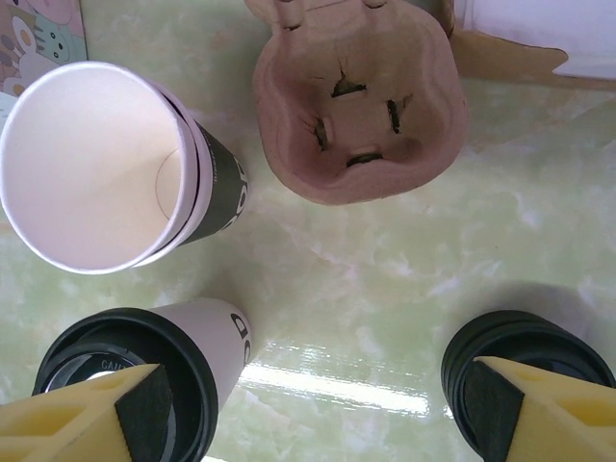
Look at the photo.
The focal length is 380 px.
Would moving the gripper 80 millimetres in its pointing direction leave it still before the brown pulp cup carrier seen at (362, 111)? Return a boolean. true
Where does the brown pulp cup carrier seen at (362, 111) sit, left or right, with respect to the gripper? right
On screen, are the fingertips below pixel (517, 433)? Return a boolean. false
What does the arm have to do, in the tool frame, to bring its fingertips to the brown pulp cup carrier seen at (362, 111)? right: 31 millimetres, up: 42 millimetres, forward: 176 millimetres
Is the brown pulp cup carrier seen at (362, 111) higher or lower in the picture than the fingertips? higher
